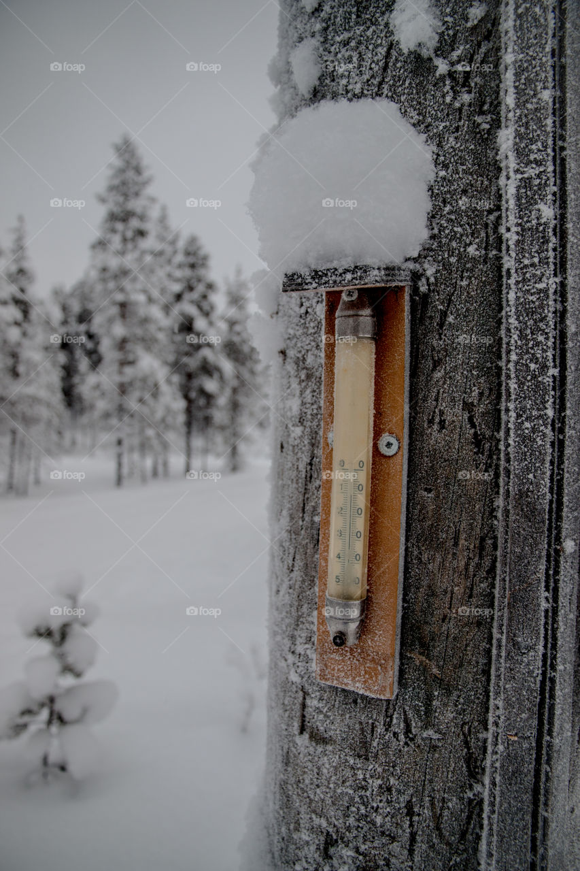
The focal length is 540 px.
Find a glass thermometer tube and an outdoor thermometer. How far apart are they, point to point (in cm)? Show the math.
Glass thermometer tube: pixel (352, 468), depth ≈ 31.2 cm
Outdoor thermometer: pixel (362, 475), depth ≈ 31.2 cm
Gap in the image plane ≈ 0.7 cm
Depth gap = 31.2 − 31.2 = 0.0 cm
Straight-line distance = √(gap in the image plane² + depth gap²) = √(0.7² + 0.0²) = 0.7 cm
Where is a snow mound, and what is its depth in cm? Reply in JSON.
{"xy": [341, 188], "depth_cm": 31.5}
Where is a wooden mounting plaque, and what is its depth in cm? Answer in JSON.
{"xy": [386, 506], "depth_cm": 31.2}
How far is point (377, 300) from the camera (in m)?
0.311
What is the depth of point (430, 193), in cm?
31.3
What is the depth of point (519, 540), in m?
0.293
